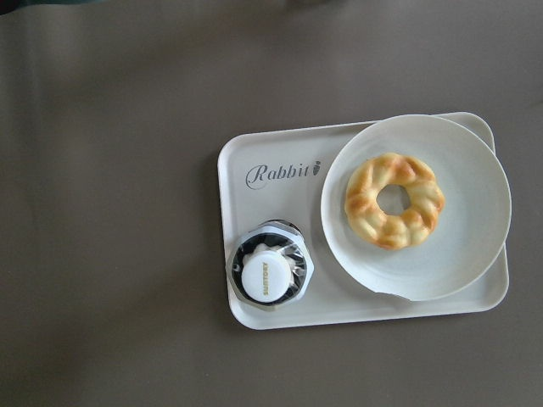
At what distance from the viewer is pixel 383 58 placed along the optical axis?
1.472 feet

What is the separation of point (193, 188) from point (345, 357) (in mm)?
259

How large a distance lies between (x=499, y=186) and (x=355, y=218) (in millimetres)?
157

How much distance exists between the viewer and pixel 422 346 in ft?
1.44

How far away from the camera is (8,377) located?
18.10 inches

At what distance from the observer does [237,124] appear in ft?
1.49

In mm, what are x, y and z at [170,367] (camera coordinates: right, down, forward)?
(-118, 190, 451)

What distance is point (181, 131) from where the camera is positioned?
0.46 metres

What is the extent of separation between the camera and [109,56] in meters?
0.47

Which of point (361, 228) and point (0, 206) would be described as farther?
point (0, 206)

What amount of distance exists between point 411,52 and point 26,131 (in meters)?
0.46

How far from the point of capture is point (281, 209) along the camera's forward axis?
44.9 cm

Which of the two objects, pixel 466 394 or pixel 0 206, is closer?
pixel 466 394

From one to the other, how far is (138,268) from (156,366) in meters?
0.12

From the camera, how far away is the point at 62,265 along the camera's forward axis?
18.14 inches

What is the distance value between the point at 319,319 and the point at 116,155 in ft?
0.99

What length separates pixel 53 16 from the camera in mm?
470

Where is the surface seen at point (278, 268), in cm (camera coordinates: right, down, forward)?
(0.4, 4.0, 23.8)

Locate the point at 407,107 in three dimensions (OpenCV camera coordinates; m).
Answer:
(0.153, -0.108, 0.445)

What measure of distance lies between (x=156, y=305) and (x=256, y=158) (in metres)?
0.21
